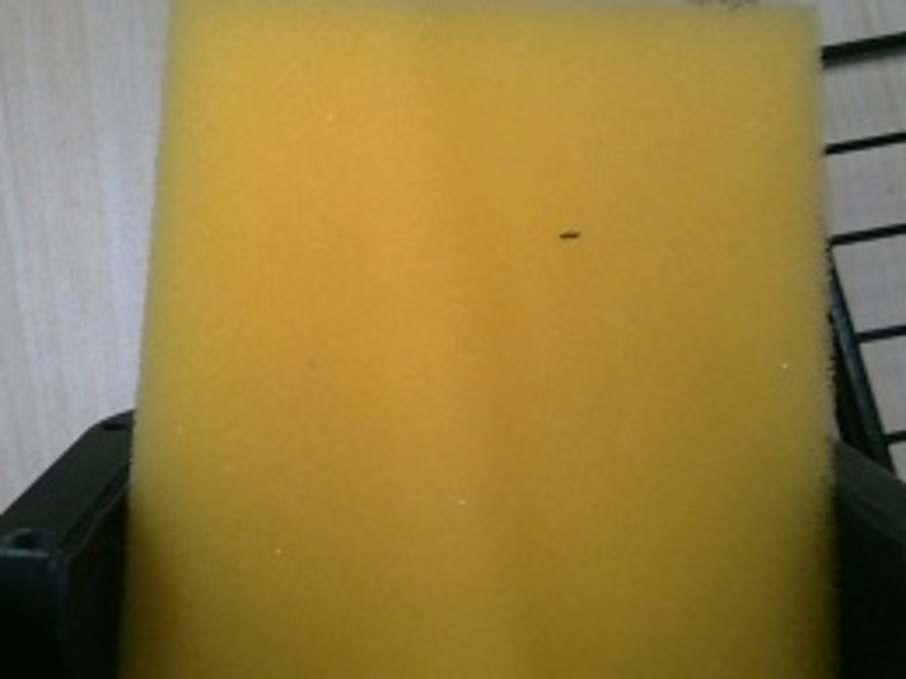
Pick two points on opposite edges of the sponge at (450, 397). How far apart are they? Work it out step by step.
Physical size ≈ 6.5 cm
Edge pixels: (141, 397), (827, 397)
Size in pixels = 827 − 141 = 686 px
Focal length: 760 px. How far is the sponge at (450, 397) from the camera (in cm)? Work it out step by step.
Distance = focal length × physical size / size in pixels = 760 × 6.5 / 686 = 7.2 cm
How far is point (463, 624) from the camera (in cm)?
6.9
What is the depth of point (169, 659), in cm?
7.0
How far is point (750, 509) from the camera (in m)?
0.071
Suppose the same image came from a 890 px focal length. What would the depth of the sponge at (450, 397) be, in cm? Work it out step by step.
Distance = focal length × physical size / size in pixels = 890 × 6.5 / 686 = 8.4 cm
